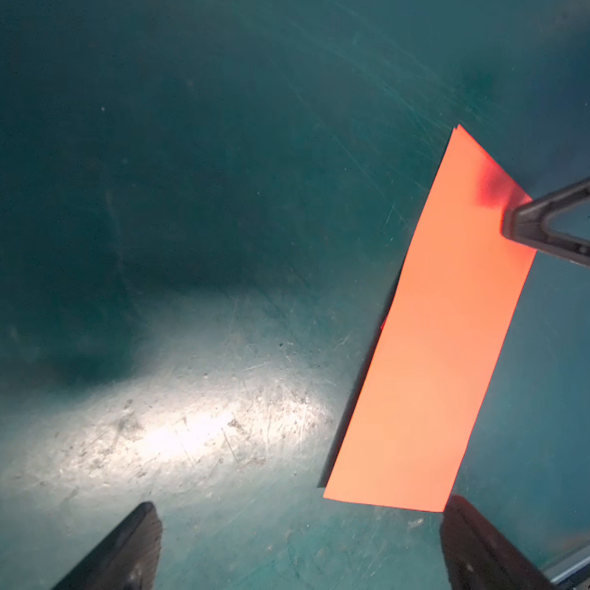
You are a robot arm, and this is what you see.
### My hand camera: how far up or down to the paper located at (x=466, y=269) from my aim? Report lengths in centimeters. Digits only. Count down as positive.
-2.1

### Looking at the gripper, is the paper located at (x=466, y=269) off to its left or its right?
right

### What's the distance to the paper located at (x=466, y=269) from the camera position? Report lengths in centimeters. Digits only.
19.6

